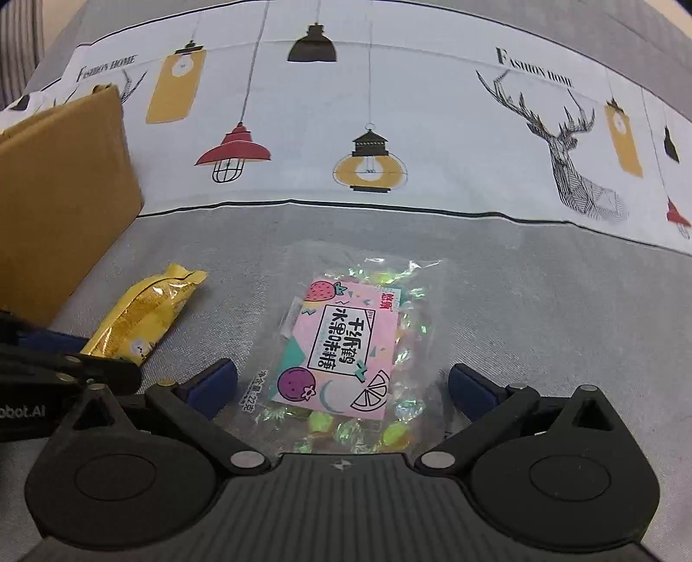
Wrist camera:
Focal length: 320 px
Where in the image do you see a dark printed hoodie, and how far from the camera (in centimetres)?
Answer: I can't spot any dark printed hoodie.
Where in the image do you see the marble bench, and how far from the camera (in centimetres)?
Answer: No marble bench in view, so I can't say.
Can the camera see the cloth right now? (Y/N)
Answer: Y
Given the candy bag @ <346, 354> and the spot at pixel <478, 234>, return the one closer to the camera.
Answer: the candy bag @ <346, 354>
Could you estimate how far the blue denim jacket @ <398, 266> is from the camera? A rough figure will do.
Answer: The camera can't see the blue denim jacket from here.
